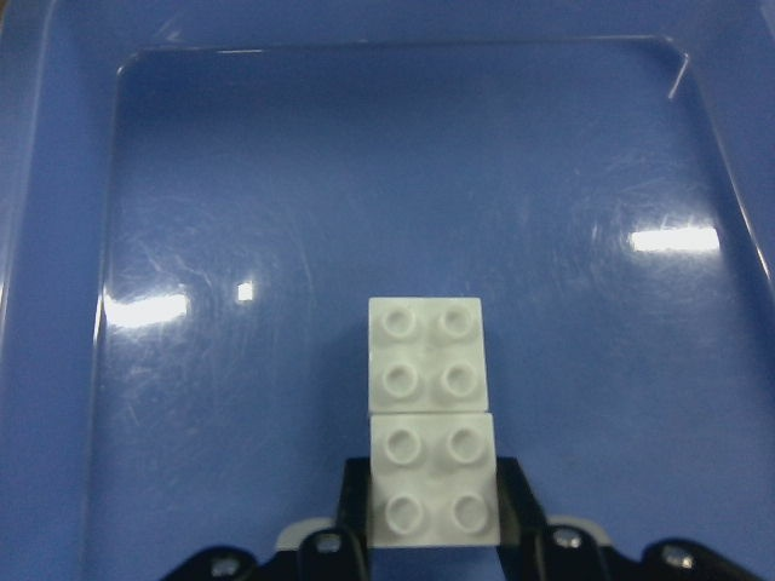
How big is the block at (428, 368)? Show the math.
Real span: about 3.1 cm
Edge pixels: (428, 298), (428, 412)
Apparent span = 412 - 298 = 114 px
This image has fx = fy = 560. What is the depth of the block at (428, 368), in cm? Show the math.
Distance = focal length * real span / apparent span = 560 * 3.1 / 114 = 15.2 cm
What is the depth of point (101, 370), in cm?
16.5
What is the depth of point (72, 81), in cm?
18.0
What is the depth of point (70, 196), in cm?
17.1
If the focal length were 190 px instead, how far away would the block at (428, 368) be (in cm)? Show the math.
Distance = focal length * real span / apparent span = 190 * 3.1 / 114 = 5.2 cm
